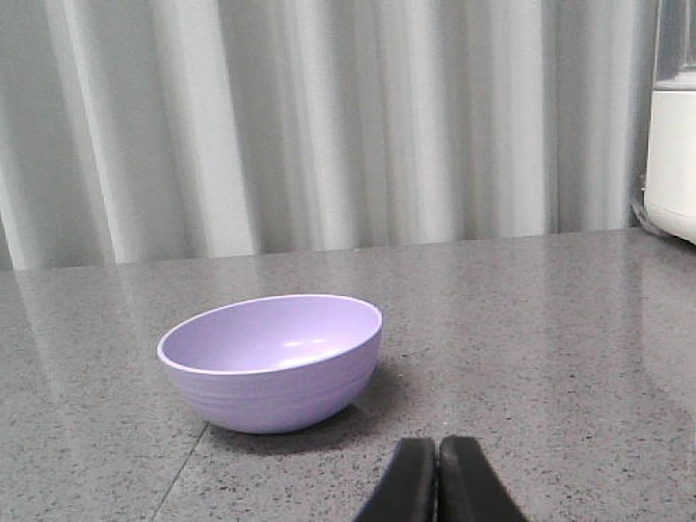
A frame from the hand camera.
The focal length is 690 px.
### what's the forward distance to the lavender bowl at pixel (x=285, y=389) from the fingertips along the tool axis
Estimated 0.236 m.

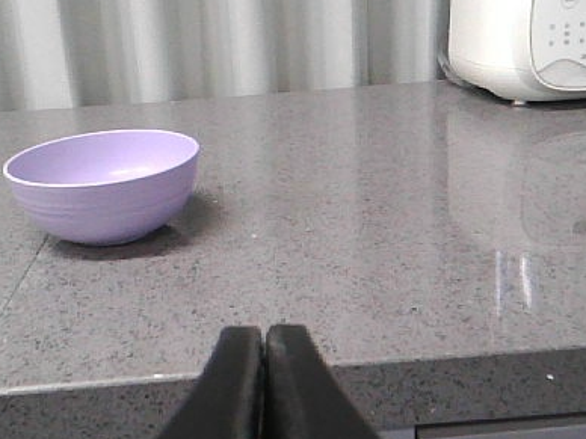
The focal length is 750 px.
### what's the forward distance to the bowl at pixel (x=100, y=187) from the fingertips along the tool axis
Estimated 0.339 m.

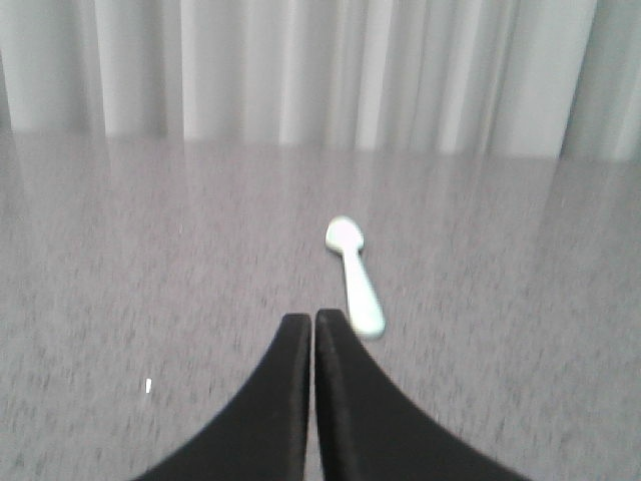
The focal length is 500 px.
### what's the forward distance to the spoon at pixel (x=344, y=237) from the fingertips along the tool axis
Estimated 0.298 m.

